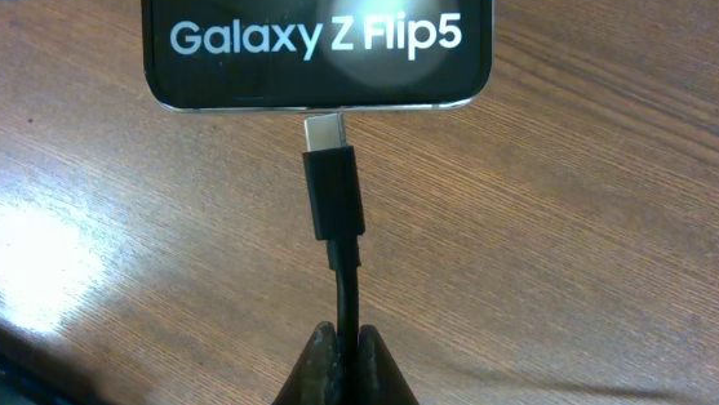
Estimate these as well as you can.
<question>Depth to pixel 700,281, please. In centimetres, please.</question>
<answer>around 25.5 cm</answer>
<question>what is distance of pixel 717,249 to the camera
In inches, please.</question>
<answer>around 10.1 in</answer>
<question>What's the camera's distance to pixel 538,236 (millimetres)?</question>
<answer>around 269 mm</answer>
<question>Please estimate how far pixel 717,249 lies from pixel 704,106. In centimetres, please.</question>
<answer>around 8.9 cm</answer>
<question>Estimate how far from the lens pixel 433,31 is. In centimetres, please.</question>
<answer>around 8.1 cm</answer>
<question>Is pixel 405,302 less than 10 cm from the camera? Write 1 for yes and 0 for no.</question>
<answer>0</answer>
